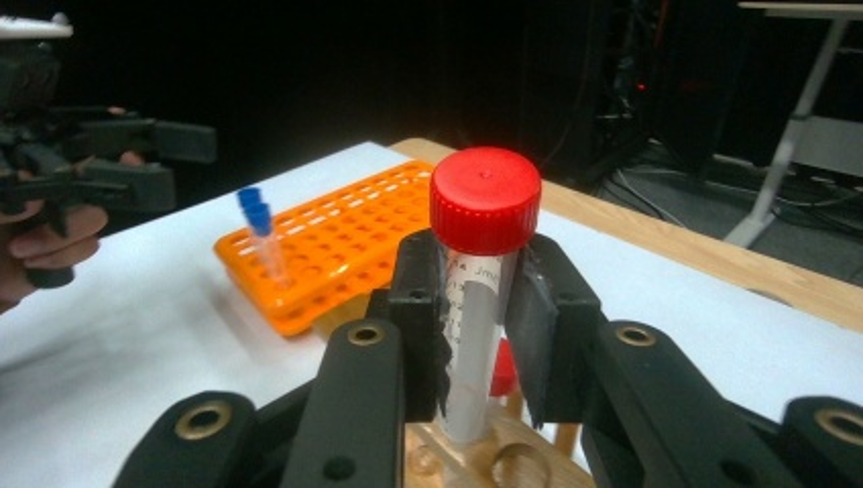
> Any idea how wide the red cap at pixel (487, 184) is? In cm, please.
1.6 cm.
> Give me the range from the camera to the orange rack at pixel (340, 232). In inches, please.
15.5 in.
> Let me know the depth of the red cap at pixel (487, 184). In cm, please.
6.7 cm.
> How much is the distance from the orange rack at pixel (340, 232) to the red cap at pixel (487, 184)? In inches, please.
13.3 in.
